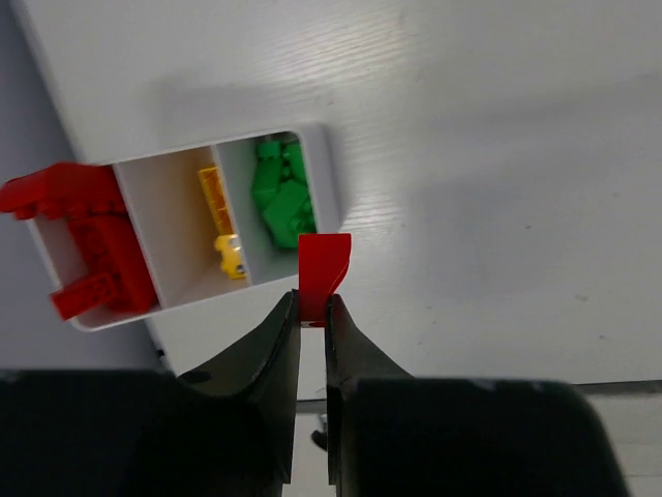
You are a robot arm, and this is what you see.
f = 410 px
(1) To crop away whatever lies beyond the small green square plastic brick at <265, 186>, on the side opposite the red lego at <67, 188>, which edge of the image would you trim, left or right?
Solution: Right
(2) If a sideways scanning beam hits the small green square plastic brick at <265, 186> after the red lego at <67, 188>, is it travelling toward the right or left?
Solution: Right
